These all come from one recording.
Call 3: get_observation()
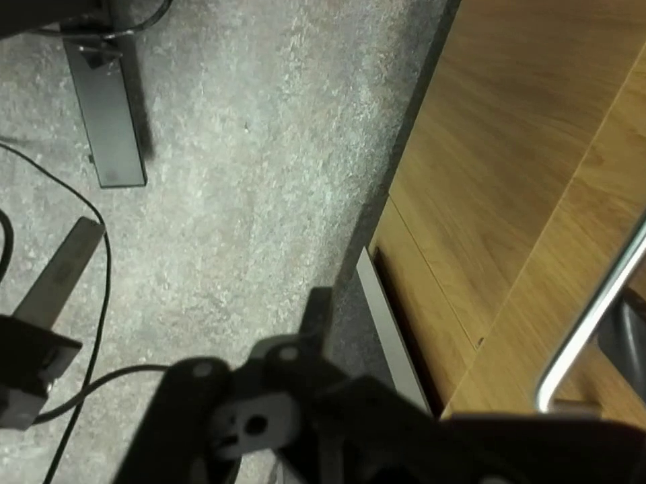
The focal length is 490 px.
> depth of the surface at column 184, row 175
The surface at column 184, row 175 is at a depth of 899 millimetres.
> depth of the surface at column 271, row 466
The surface at column 271, row 466 sits 1241 millimetres from the camera.
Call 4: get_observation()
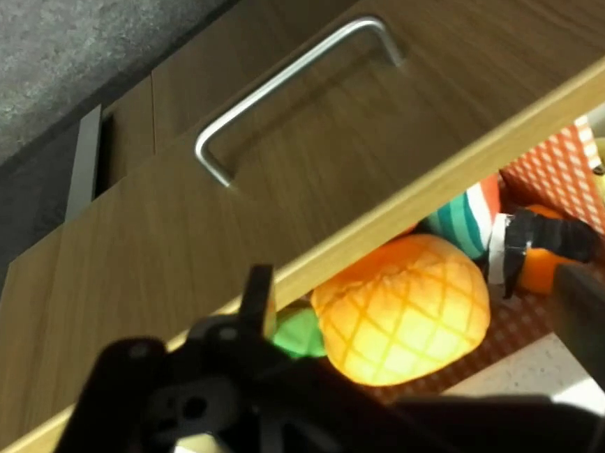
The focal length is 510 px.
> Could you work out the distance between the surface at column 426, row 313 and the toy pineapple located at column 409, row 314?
In the real scene, the surface at column 426, row 313 and the toy pineapple located at column 409, row 314 are separated by 9 millimetres, point to point.
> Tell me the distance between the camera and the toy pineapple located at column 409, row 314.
In this image, the depth of the toy pineapple located at column 409, row 314 is roughly 267 millimetres.
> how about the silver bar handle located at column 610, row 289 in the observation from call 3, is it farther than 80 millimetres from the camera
Yes.
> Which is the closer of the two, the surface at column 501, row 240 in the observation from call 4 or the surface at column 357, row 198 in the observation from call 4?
Of the surface at column 501, row 240 in the observation from call 4 and the surface at column 357, row 198 in the observation from call 4, the shallower in depth is the surface at column 357, row 198 in the observation from call 4.
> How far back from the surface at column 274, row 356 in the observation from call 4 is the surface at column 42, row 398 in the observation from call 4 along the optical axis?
Taking the surface at column 274, row 356 in the observation from call 4 as the reference, the surface at column 42, row 398 in the observation from call 4 is farther away by 152 millimetres.
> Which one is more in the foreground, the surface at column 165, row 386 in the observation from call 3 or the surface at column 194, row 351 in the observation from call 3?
Comparing the surface at column 165, row 386 in the observation from call 3 with the surface at column 194, row 351 in the observation from call 3, the nearer to the camera is the surface at column 165, row 386 in the observation from call 3.
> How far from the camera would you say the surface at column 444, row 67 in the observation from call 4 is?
The distance from the camera to the surface at column 444, row 67 in the observation from call 4 is 228 millimetres.
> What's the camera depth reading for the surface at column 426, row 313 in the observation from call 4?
The surface at column 426, row 313 in the observation from call 4 is at a depth of 267 millimetres.
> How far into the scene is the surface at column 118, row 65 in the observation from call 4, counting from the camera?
Along the camera's viewing axis, the surface at column 118, row 65 in the observation from call 4 is 940 millimetres out.
